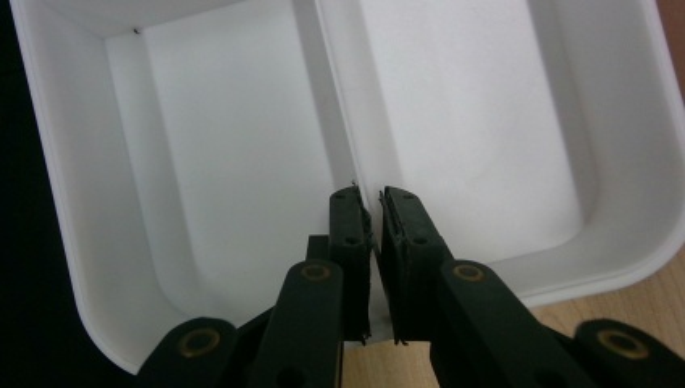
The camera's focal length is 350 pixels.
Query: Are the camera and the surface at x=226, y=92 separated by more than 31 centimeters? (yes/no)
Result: no
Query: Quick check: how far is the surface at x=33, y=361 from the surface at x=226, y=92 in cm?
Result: 16.4
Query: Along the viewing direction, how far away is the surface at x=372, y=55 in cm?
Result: 16.1
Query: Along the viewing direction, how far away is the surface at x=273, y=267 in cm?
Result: 17.0
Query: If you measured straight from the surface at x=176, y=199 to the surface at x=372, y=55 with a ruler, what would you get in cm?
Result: 12.0
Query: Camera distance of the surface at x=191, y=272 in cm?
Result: 17.4
